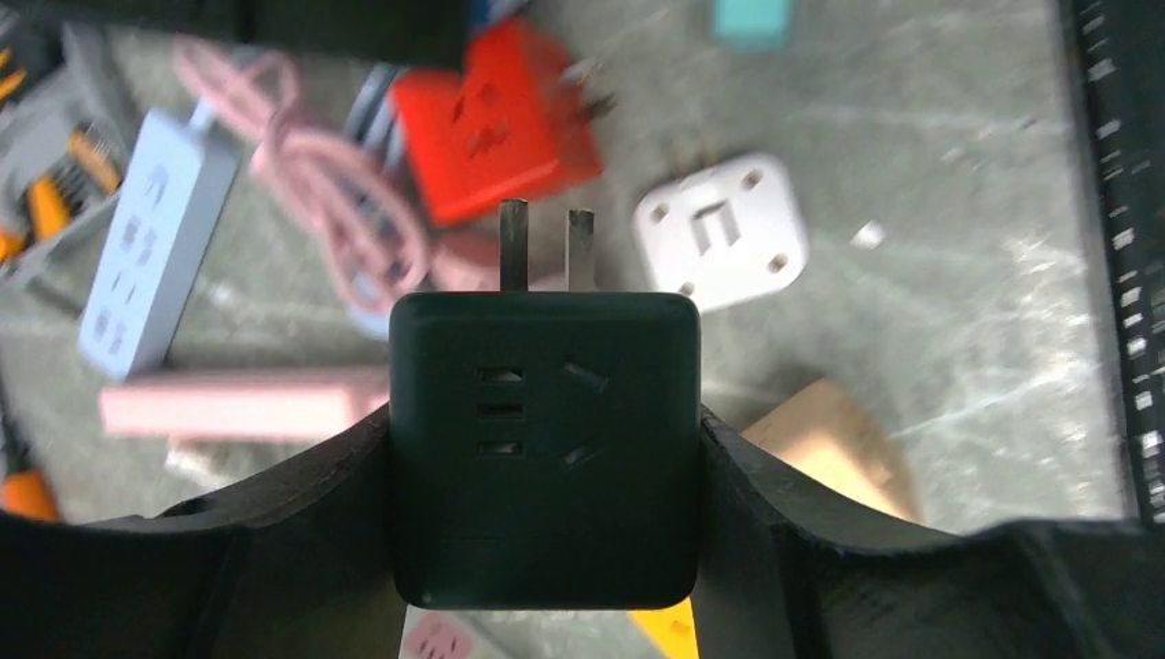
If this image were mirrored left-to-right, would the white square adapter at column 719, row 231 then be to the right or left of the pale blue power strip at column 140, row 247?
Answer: Left.
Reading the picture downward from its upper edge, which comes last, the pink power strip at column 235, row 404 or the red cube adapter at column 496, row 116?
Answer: The pink power strip.
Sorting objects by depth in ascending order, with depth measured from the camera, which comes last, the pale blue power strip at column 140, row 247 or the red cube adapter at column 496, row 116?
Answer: The pale blue power strip.
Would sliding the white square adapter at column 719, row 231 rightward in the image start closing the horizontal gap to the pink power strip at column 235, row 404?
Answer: No.
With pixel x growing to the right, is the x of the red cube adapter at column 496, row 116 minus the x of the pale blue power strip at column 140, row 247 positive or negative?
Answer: Positive.
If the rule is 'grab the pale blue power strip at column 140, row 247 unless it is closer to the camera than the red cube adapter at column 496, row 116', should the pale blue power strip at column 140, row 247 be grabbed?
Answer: Yes.
